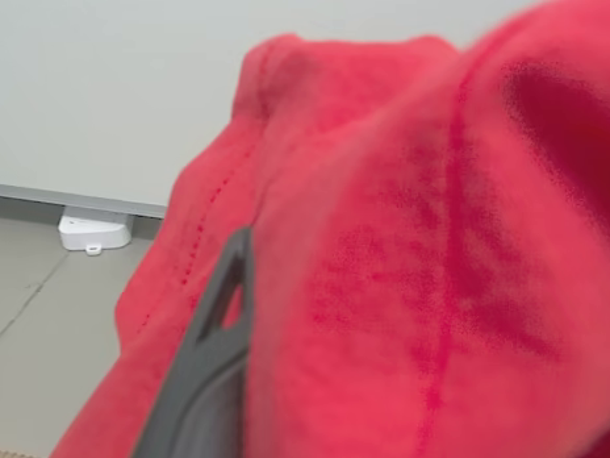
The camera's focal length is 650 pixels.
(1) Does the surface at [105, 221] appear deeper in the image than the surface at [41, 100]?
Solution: Yes
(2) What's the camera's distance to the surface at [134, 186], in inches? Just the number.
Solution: 31.0
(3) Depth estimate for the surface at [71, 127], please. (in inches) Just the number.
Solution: 29.5
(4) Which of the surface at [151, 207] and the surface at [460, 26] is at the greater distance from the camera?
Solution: surface at [151, 207]
